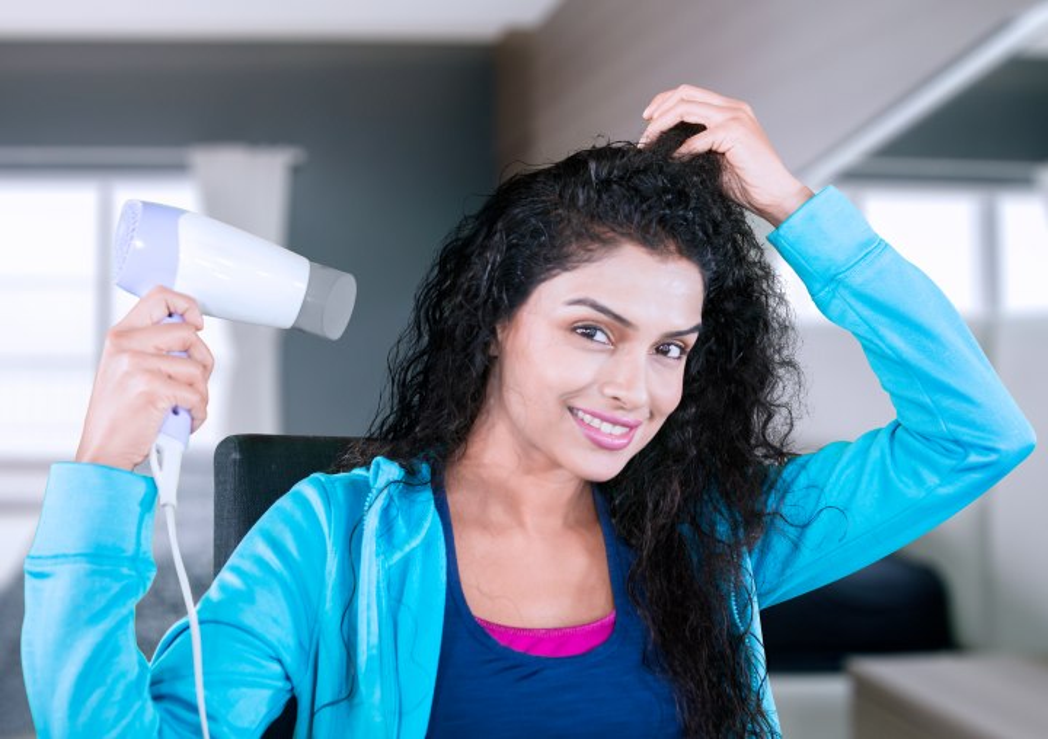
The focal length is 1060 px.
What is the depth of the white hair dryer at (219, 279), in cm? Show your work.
Edges: (114, 241), (355, 305)
Actual size ≈ 22.1 cm
Size in the image = sqrt((355 - 114)^2 + (305 - 241)^2) = 249 px
Depth = focal length * actual size / size in the image = 1060 * 22.1 / 249 = 94.1 cm
